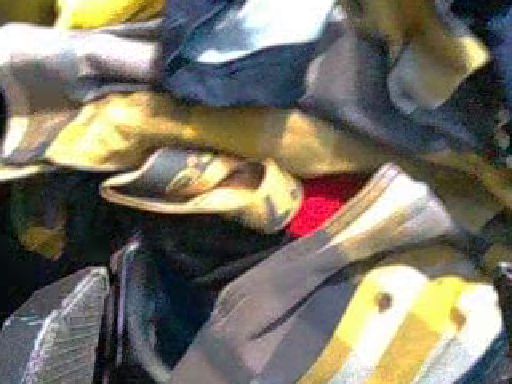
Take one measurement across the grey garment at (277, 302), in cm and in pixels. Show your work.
Real size ≈ 4.1 cm
Endpoints: (247, 274), (322, 344)
Size in pixels = √((322 - 247)² + (344 - 274)²) = 103 px
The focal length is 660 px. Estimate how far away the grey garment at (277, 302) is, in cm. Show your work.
Depth = focal length · real size / size in pixels = 660 · 4.1 / 103 = 26.3 cm
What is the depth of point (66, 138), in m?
0.315
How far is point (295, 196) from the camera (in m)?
0.288
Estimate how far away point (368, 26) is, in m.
0.261
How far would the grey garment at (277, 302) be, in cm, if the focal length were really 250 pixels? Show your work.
Depth = focal length · real size / size in pixels = 250 · 4.1 / 103 = 10.0 cm
